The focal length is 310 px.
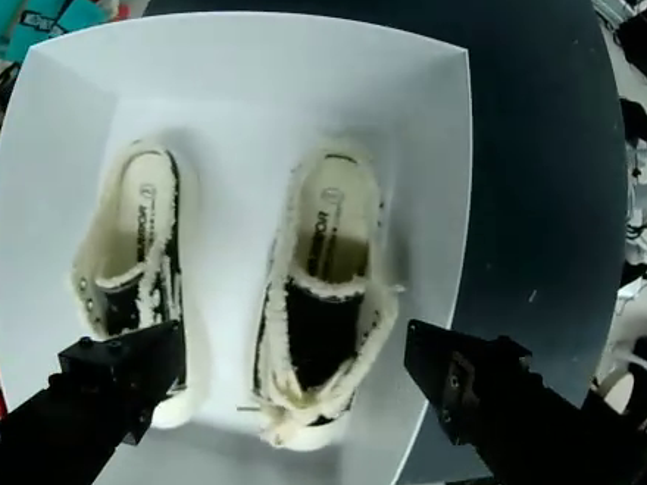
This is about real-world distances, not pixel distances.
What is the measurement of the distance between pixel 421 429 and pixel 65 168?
441 millimetres

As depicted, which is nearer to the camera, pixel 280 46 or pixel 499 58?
pixel 280 46

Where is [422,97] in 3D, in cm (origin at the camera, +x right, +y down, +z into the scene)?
(7.2, -10.0, 19.5)

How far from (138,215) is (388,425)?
0.25 m

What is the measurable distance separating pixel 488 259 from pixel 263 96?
0.849 feet

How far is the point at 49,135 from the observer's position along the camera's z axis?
0.17 metres

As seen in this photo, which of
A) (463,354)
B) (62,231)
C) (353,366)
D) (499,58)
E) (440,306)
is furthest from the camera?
(499,58)

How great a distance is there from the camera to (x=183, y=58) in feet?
0.56

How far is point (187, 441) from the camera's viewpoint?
0.27 meters

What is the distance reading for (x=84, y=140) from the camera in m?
0.22

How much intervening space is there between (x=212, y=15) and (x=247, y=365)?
277 millimetres

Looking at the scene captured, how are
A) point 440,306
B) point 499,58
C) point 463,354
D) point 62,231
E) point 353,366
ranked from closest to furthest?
point 463,354 → point 440,306 → point 353,366 → point 62,231 → point 499,58

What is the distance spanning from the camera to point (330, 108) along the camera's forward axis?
24.8 cm

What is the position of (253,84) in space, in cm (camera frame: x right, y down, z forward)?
(-5.3, -12.3, 21.5)

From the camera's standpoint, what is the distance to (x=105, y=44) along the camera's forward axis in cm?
13.9

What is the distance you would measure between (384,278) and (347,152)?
10.0 centimetres

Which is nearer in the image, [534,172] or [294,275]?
[294,275]

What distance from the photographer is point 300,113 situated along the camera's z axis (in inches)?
10.18

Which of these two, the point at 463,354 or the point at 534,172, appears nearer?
the point at 463,354

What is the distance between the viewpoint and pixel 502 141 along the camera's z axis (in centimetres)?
27.2

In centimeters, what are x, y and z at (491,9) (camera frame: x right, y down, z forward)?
(22.2, -28.1, 26.3)

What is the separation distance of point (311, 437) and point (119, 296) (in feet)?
0.61

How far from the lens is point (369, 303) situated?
0.19 metres
